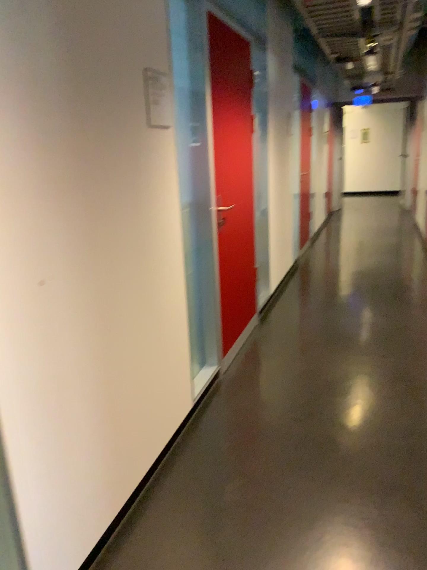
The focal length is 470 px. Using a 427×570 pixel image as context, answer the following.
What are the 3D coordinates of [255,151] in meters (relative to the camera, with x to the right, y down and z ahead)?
(0.33, -0.97, 3.61)

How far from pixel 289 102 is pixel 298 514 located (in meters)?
3.64

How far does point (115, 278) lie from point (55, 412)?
502 millimetres

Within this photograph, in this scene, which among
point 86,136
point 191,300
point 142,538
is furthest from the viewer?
point 191,300

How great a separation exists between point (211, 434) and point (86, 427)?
3.18 feet

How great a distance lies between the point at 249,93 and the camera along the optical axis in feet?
10.5

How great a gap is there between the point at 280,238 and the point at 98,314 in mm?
3089

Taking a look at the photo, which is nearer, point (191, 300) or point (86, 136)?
point (86, 136)

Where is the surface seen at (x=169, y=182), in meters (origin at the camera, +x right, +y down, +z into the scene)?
(-0.19, -0.42, 2.09)

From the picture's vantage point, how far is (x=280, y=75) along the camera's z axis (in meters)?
4.08

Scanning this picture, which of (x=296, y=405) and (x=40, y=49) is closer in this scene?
(x=40, y=49)

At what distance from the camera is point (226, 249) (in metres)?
3.00

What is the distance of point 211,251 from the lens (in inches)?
111

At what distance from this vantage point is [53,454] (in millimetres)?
1399

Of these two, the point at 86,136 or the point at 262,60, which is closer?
the point at 86,136

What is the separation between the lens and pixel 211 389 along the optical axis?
2.82 meters

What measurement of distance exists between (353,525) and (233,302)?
1642 mm

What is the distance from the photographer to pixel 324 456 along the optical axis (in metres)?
2.17

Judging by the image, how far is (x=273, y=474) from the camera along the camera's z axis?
6.80 ft

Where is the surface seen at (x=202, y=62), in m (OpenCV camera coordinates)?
(-0.05, -1.12, 2.46)

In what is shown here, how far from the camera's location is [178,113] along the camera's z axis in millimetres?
2146

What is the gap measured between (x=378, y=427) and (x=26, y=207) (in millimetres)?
1974

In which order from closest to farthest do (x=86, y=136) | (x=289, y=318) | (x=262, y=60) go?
(x=86, y=136), (x=262, y=60), (x=289, y=318)
